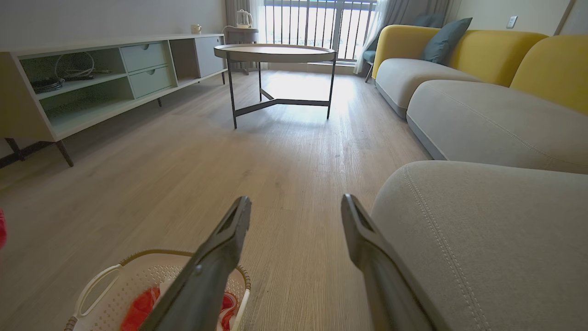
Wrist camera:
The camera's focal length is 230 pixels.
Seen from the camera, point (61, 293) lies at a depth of 56.3 cm.
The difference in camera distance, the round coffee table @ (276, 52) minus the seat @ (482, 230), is 99.5 cm.
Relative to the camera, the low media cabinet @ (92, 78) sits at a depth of 117.8 cm.
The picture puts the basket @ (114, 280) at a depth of 45.8 cm.
